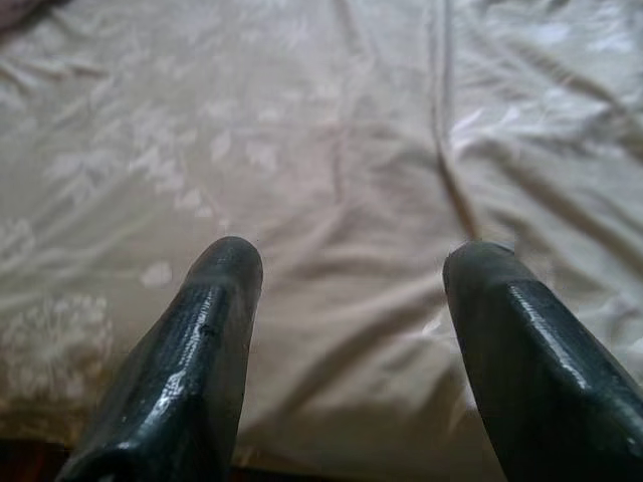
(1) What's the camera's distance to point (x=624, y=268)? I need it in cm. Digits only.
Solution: 31.9
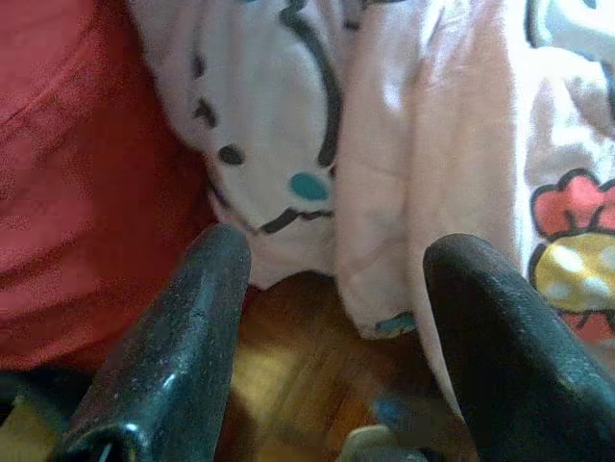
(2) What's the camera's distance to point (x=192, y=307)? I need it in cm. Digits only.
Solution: 6.5
